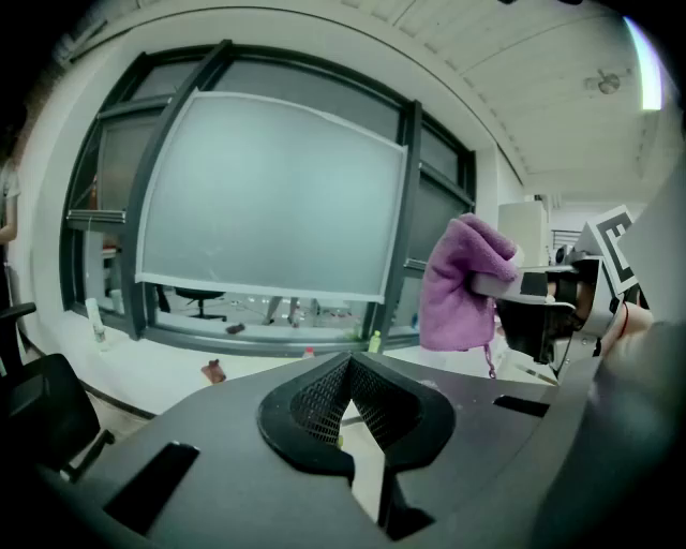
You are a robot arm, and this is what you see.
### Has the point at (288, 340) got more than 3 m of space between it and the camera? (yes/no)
no

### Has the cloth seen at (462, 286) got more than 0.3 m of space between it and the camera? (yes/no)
no

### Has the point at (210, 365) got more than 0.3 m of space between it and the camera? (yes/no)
yes

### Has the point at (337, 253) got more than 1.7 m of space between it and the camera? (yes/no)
no

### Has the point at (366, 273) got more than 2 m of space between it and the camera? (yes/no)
no

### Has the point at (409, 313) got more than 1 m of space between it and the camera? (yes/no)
yes

